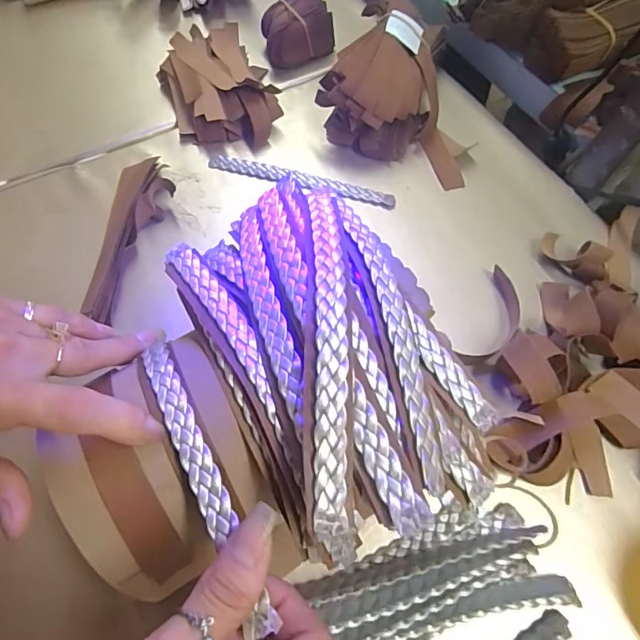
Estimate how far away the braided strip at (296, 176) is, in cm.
42.3
